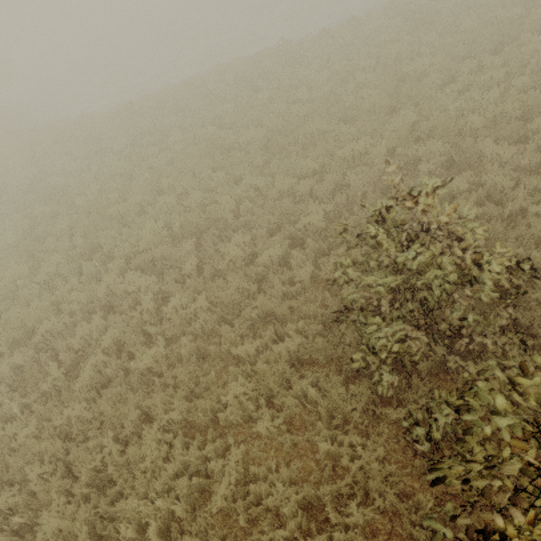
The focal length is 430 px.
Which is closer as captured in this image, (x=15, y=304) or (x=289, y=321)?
(x=289, y=321)

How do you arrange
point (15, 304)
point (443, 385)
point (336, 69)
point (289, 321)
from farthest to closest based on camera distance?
point (336, 69) > point (15, 304) > point (289, 321) > point (443, 385)

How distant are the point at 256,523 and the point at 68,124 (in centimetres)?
1995

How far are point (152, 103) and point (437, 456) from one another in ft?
53.5

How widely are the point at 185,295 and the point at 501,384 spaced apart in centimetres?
579

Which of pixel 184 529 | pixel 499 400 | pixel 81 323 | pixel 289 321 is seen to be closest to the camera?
pixel 499 400

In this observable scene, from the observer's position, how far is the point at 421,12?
16921 millimetres

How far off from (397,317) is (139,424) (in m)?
4.06

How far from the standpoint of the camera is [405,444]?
541cm

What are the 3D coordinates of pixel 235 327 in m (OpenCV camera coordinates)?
(-0.61, 0.94, 6.98)

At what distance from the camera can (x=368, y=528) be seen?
4.81 metres

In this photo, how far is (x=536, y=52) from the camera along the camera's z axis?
11.4 metres

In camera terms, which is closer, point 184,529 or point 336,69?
point 184,529

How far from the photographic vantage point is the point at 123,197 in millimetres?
12730

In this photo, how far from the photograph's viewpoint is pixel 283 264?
8.45m

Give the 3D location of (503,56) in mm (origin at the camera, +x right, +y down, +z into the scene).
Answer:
(5583, -5196, 11351)

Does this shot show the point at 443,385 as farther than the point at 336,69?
No

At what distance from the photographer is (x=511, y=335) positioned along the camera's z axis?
5.50 m

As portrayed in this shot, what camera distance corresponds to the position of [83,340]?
777cm

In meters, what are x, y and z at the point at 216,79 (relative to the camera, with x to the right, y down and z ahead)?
(-2.34, -7.92, 17.91)

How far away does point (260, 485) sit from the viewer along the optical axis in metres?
5.01

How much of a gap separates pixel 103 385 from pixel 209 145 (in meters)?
8.01

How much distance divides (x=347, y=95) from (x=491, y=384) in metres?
11.7
